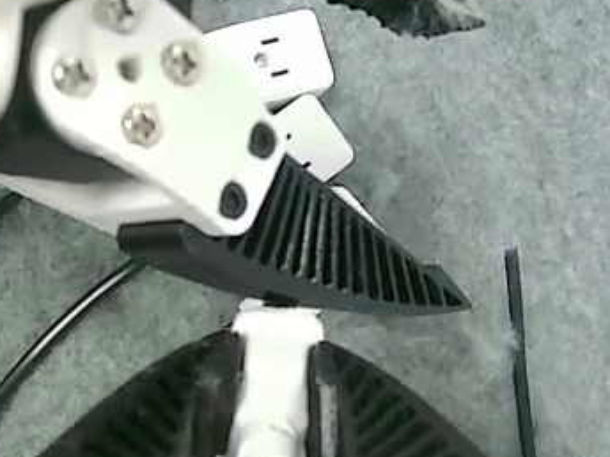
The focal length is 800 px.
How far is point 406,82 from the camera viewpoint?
1.054 feet

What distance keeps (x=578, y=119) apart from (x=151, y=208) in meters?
0.262

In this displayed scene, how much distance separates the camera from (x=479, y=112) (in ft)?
1.076

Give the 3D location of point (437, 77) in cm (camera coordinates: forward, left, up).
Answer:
(32.4, -5.4, 6.2)

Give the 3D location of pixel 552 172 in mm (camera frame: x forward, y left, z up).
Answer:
(335, -105, 24)

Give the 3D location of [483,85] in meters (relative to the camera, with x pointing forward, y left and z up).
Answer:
(0.329, -0.074, 0.059)

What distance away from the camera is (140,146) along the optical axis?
0.373 feet

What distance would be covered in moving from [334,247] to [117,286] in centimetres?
14.8

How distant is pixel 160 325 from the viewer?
28.5 centimetres

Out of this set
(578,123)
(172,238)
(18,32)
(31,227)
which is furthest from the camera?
(578,123)

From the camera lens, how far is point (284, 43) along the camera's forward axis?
0.294m

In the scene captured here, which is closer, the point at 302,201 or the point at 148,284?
the point at 302,201

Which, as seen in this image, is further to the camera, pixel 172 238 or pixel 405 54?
pixel 405 54

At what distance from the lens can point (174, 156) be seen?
117mm

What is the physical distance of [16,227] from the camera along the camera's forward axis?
27.8 cm

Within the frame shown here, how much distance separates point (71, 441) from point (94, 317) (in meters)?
0.184

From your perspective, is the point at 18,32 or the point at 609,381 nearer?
the point at 18,32

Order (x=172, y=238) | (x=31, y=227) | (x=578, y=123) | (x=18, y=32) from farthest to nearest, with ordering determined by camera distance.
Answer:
(x=578, y=123)
(x=31, y=227)
(x=172, y=238)
(x=18, y=32)

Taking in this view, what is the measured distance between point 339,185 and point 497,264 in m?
0.074

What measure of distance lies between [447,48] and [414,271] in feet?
0.608

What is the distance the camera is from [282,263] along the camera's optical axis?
0.460 ft

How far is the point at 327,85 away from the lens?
0.963 ft
